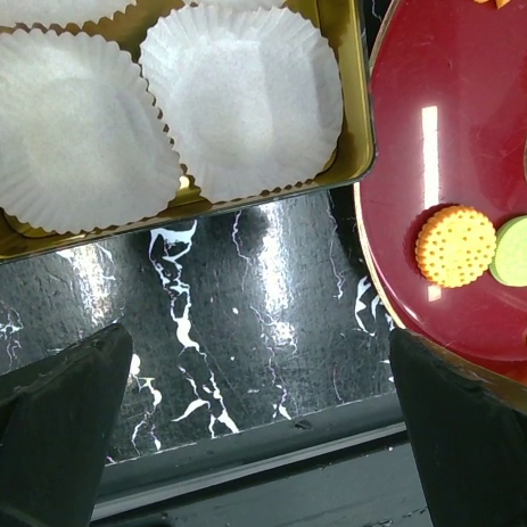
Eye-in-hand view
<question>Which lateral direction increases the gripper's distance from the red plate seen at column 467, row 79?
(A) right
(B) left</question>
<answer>(B)</answer>
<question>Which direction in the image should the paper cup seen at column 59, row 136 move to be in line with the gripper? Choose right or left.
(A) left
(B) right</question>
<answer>(B)</answer>
